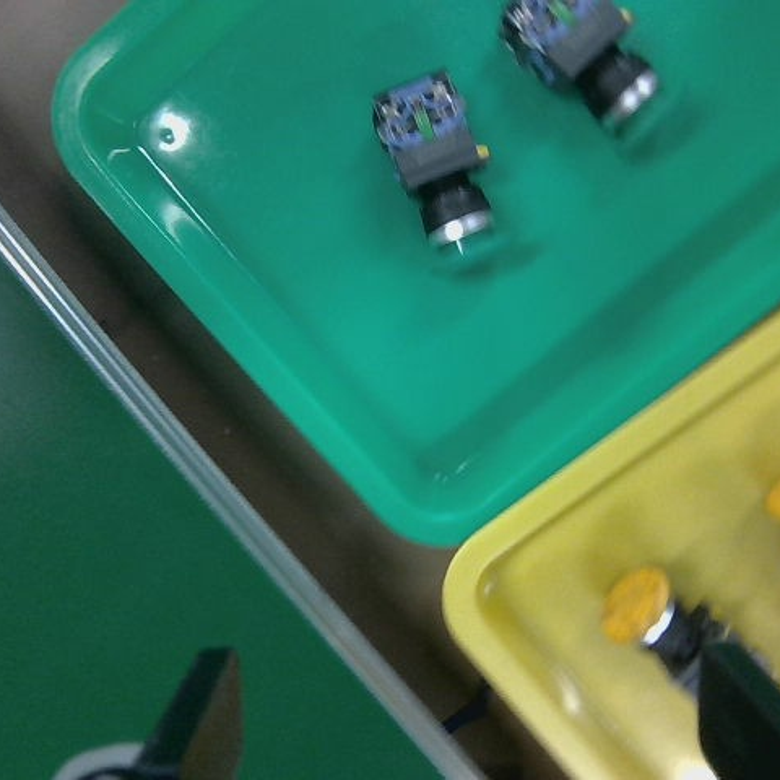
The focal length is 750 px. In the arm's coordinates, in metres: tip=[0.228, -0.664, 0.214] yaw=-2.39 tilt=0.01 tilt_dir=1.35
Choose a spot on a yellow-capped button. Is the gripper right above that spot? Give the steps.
Yellow-capped button: at (639, 600)
Spot straight below the gripper: (441, 478)
Offset right in the picture ≈ 0.087 m
Offset up in the picture ≈ -0.056 m
Picture right, in the arm's axes = (cos(yaw), sin(yaw)) = (cos(-2.39), sin(-2.39)) = (-0.731, -0.683)
Picture up, in the arm's axes = (-sin(yaw), cos(yaw)) = (0.683, -0.731)
Move = offset right × picture right + offset up × picture up = 0.087 × (-0.731, -0.683) + (-0.056) × (0.683, -0.731) = (-0.102, -0.018) m
Target = tip + move = (0.228, -0.664) + (-0.102, -0.018) = (0.126, -0.682) m
Length of the move = √((-0.102)² + (-0.018)²) = 0.104 m
Lined up (within 0.02 m)? 0.104 ≥ 0.02, so no
